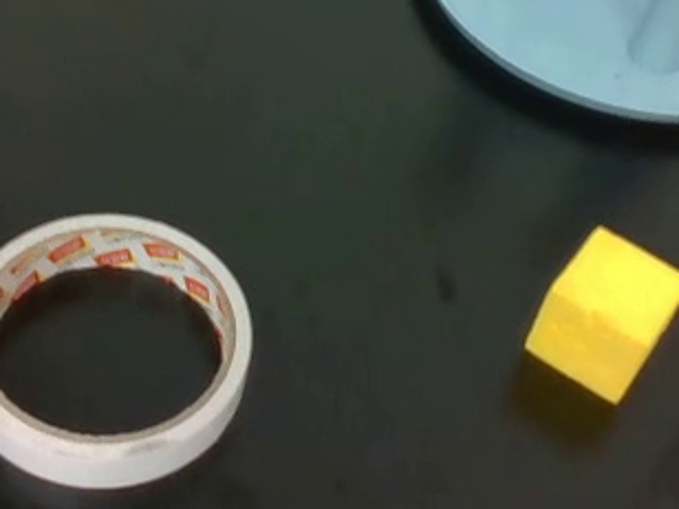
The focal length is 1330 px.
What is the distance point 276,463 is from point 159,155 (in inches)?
4.88

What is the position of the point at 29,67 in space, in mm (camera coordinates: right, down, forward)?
(-113, -68, 478)

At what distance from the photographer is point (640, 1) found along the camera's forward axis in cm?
55.2

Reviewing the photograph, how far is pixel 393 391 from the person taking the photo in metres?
0.423

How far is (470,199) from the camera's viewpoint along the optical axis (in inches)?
18.76

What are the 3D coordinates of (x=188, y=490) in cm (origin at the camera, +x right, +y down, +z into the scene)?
(-4.4, 6.9, 39.2)

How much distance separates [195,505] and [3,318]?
0.281ft

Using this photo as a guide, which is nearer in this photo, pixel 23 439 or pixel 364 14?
pixel 23 439

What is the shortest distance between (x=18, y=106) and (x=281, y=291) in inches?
4.65

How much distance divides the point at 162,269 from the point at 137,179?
0.042m

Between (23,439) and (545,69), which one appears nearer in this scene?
(23,439)

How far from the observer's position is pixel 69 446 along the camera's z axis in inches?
14.83

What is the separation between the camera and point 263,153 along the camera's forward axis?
1.552ft

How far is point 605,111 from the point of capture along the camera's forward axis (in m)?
0.512

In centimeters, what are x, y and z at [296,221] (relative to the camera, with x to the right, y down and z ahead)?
(-1.5, -1.1, 45.7)

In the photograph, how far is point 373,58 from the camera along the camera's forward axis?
511mm

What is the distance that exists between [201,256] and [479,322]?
9.5cm

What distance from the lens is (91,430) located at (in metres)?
0.397

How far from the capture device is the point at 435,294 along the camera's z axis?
44.8 centimetres

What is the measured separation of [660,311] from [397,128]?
124 mm
